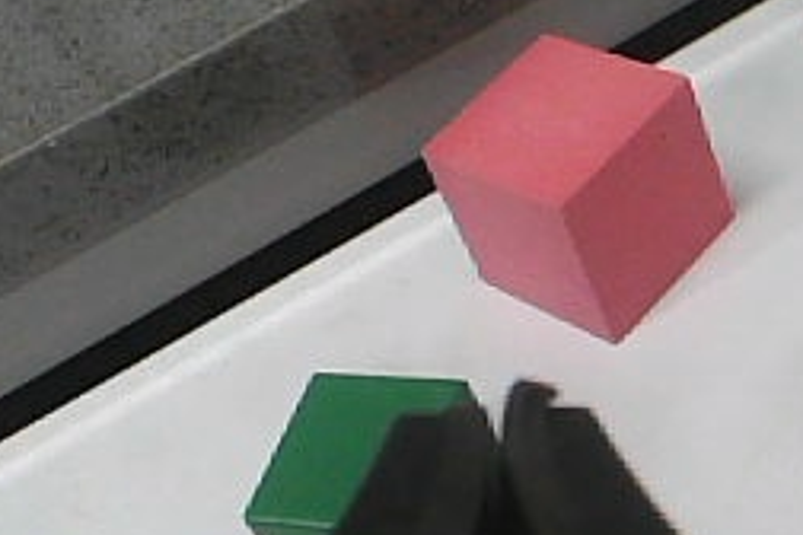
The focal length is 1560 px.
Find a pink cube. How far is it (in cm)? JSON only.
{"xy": [575, 173], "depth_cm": 44.4}
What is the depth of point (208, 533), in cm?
47.2
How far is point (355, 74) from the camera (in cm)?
51.7
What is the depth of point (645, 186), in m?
0.459
